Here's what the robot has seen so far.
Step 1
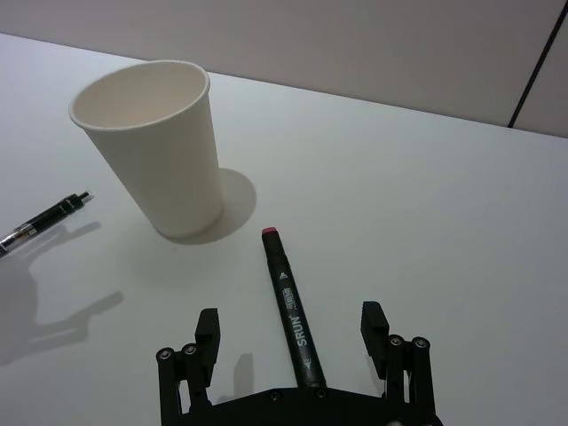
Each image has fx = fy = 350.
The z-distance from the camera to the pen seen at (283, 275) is 24.7 cm.
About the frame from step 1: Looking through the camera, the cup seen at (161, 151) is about 22.0 cm away.
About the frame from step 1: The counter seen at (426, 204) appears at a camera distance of 30.3 cm.
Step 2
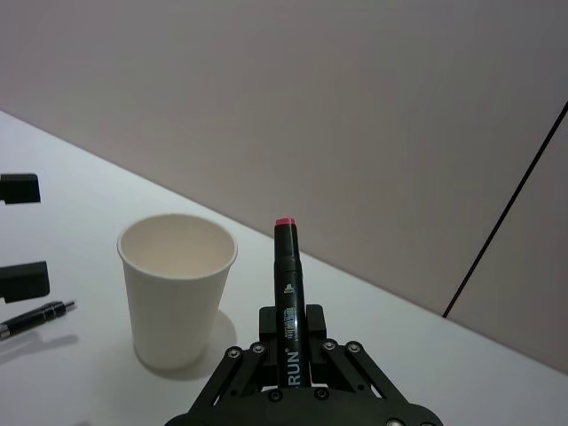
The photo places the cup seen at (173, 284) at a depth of 24.0 cm.
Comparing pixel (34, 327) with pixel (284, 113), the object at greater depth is pixel (284, 113).
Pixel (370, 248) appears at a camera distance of 45.6 cm.
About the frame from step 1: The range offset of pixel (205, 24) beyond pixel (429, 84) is 6.4 cm.
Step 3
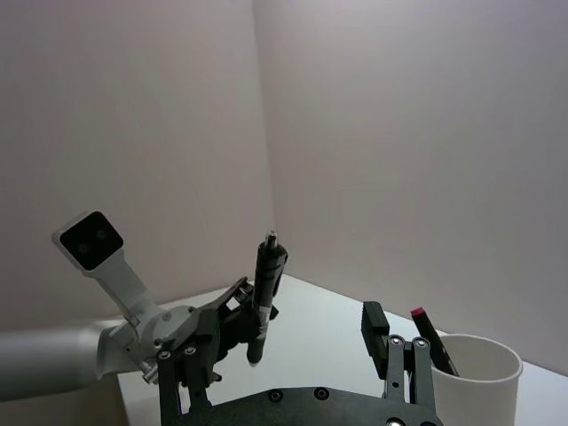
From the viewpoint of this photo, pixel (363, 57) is 63.4 cm away.
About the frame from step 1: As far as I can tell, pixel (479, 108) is 36.1 cm from the camera.
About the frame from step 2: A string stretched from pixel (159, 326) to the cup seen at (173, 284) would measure 5.2 cm.
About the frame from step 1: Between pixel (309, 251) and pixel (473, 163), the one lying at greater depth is pixel (473, 163).
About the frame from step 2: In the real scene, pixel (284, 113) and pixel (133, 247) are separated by 25.1 cm, point to point.
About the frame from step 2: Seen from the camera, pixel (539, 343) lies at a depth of 40.4 cm.
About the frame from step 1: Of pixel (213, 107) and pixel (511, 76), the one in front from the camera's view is pixel (511, 76).
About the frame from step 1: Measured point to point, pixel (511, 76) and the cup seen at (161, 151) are 32.4 cm apart.
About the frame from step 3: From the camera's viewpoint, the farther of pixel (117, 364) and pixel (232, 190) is pixel (232, 190).
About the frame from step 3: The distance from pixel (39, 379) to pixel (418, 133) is 59.8 cm.
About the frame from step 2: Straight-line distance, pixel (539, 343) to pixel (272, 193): 37.0 cm.
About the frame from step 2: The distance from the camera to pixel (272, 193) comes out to 48.7 cm.
